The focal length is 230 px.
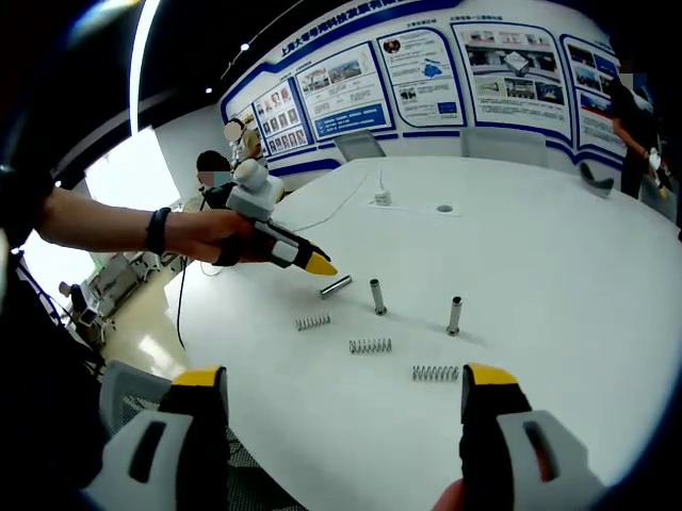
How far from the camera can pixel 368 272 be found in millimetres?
385

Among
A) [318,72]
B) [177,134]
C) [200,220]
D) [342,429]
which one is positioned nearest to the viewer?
[342,429]

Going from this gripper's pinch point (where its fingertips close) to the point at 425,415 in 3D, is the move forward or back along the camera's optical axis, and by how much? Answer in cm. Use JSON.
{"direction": "forward", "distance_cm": 5.1}

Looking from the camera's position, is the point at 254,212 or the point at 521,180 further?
the point at 521,180

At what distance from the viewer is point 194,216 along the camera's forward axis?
0.779 ft

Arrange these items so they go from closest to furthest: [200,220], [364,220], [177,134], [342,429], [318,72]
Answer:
[342,429] < [200,220] < [364,220] < [318,72] < [177,134]

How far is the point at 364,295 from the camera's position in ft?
1.120

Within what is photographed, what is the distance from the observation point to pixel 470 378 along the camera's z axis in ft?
0.271

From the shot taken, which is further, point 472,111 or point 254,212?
point 472,111

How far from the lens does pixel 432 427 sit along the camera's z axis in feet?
0.538

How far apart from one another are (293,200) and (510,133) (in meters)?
0.998

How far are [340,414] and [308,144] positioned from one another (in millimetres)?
3227

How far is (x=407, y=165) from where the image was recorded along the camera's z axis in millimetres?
875

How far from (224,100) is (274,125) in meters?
1.739

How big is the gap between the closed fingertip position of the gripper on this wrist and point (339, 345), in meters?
0.159

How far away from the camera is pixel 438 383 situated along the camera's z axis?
201mm

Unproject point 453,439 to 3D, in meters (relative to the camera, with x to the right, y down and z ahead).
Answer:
(0.103, 0.168, 0.146)

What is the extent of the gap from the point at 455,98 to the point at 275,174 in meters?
3.139

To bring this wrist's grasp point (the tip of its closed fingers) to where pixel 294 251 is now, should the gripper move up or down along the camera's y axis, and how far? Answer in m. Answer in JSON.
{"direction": "up", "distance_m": 0.076}

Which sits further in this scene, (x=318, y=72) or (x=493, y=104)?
(x=318, y=72)

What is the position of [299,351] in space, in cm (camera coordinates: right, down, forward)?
(-6.2, 12.0, 28.4)

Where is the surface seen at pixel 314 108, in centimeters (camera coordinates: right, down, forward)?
(-38.7, -197.6, 232.8)

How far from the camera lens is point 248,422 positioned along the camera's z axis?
0.206 meters

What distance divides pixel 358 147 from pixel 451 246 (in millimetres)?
1469

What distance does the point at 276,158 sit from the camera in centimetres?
335.2

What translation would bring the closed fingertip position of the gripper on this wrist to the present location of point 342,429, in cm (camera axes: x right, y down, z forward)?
(-0.7, 11.1, 6.1)

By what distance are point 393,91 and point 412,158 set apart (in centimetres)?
139.3
